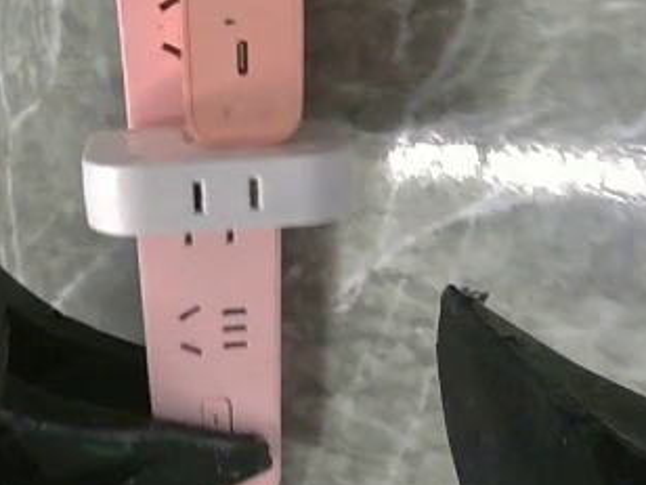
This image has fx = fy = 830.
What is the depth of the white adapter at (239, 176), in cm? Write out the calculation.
Real size ≈ 6.2 cm
Edge pixels: (84, 185), (354, 170)
Size in pixels = sqrt((354 - 84)^2 + (185 - 170)^2) = 270 px
Depth = focal length * real size / size in pixels = 830 * 6.2 / 270 = 19.1 cm
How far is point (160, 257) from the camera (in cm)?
25.3
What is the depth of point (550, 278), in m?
0.222
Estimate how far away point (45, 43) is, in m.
0.329
